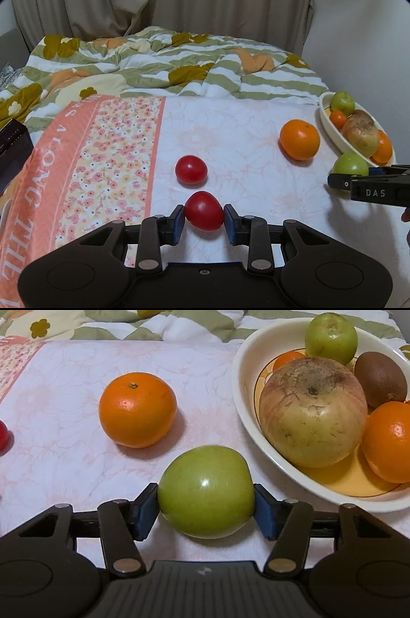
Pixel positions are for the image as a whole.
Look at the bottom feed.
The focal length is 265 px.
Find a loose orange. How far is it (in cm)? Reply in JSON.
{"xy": [138, 408], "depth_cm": 17.2}
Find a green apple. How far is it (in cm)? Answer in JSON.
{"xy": [205, 489], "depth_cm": 11.6}
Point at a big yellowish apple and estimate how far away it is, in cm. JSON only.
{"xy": [311, 416], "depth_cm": 13.5}
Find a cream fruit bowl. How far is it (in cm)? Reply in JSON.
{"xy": [245, 406], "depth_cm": 17.4}
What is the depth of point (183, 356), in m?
0.257
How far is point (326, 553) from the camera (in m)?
0.134
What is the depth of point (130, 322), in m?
0.639
